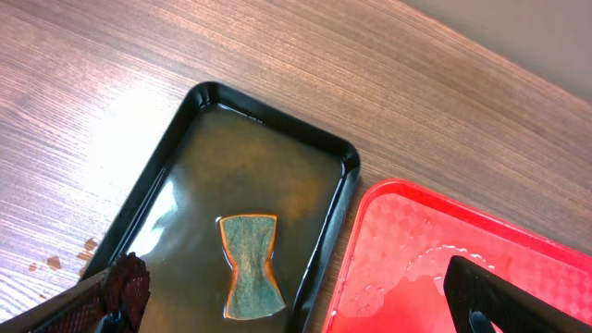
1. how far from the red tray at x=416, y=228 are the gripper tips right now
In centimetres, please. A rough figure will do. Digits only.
29
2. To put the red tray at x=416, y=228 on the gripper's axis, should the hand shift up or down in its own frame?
down
